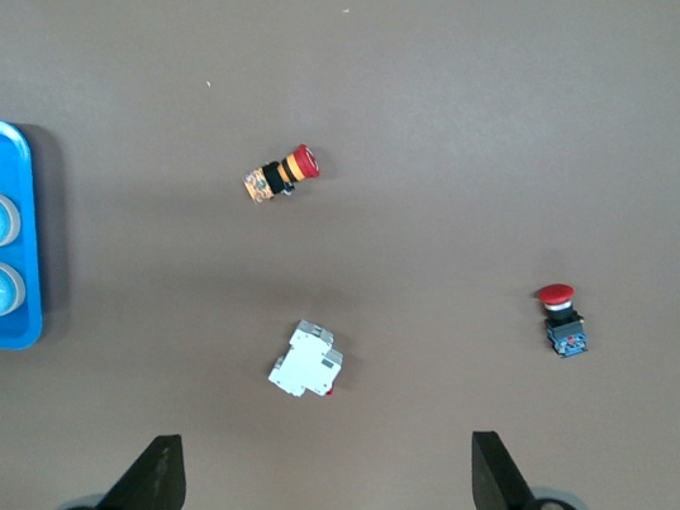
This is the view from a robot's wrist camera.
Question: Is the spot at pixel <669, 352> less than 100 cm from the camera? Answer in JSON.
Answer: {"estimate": true}

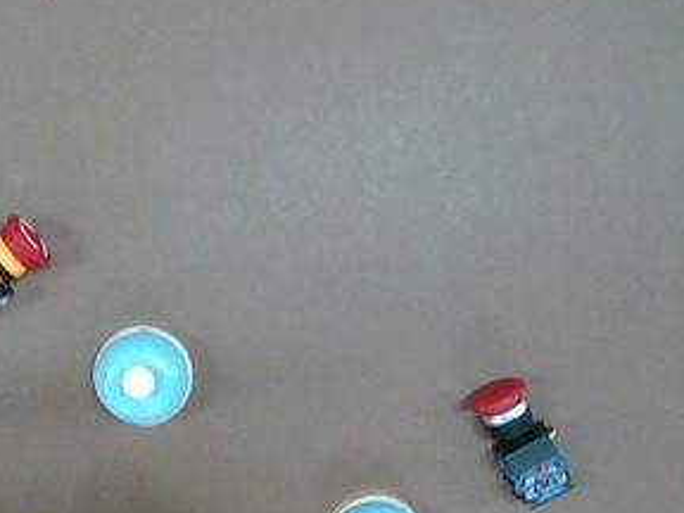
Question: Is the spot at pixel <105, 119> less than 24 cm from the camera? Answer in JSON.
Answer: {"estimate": false}

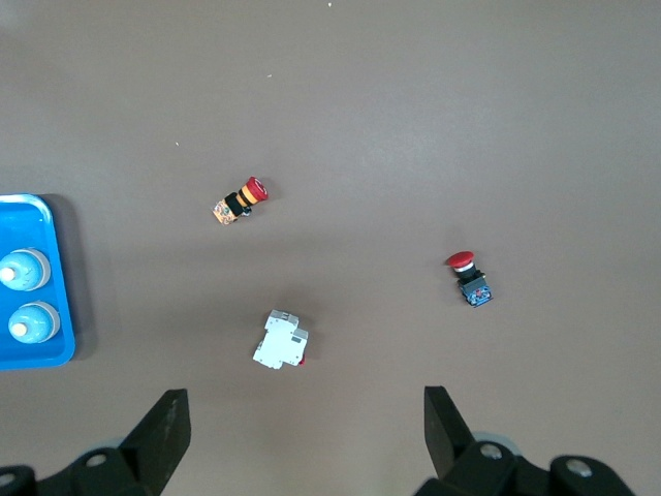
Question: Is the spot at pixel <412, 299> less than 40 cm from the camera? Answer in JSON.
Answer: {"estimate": false}

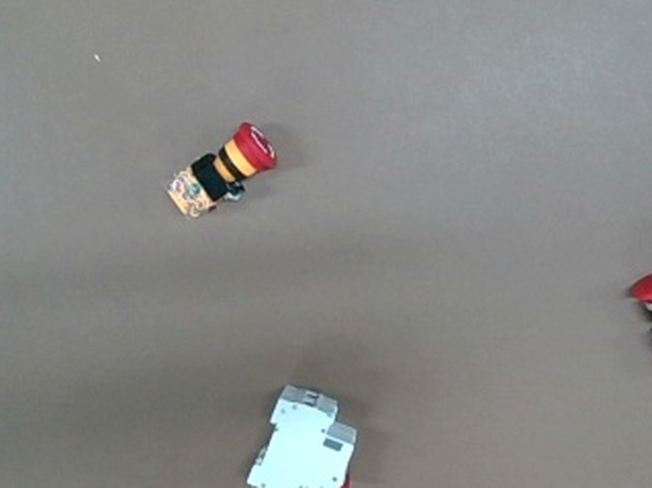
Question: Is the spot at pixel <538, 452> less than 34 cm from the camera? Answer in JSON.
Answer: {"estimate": false}

